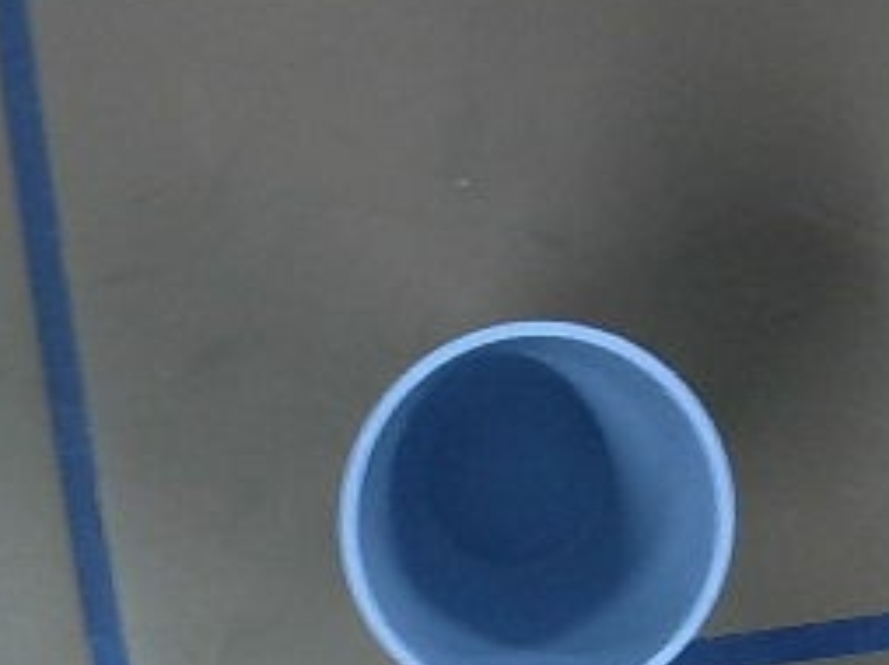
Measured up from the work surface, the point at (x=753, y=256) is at 0 mm.
